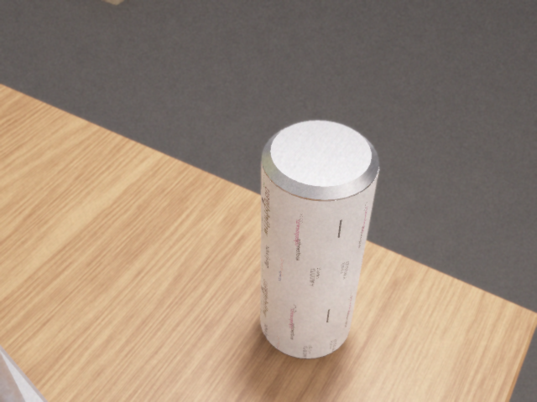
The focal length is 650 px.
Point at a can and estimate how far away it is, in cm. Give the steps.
Position in the image: (313, 234)
Opposite edges: (261, 230), (363, 248)
Size in pixels = √((363 − 261)² + (248 − 230)²) = 104 px
True size ≈ 5.0 cm
Distance from the camera = focal length × true size ÷ size in pixels = 650 × 5.0 ÷ 104 = 31.2 cm
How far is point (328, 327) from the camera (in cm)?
34.5
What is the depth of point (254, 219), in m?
0.445
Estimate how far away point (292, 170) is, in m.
0.281
